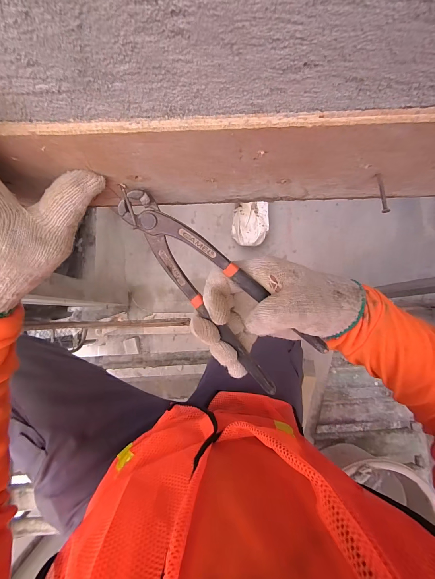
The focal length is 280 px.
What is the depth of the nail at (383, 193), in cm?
21.5
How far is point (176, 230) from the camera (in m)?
0.237
